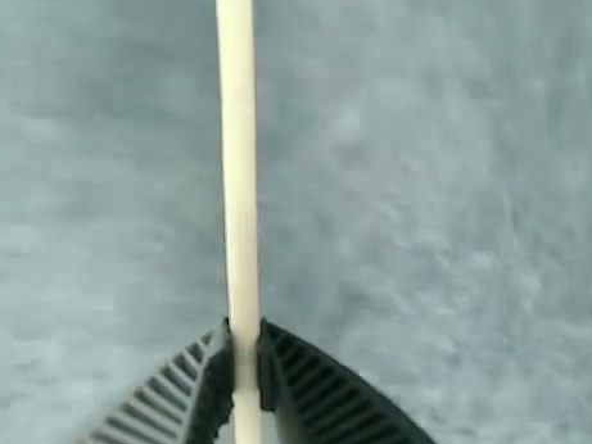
How far away does point x=451, y=191 sit from the point where this was shot? 5.9 inches
In terms of distance to the camera, which is greater: point x=495, y=51 or point x=19, y=389? Point x=19, y=389
What is the distance between the camera and point x=12, y=273? 6.2 inches
Need depth of point x=306, y=436 from the camera. 3.7 inches
I need the actual distance from point x=495, y=51 to point x=75, y=194, not the on-screen one. 4.3 inches
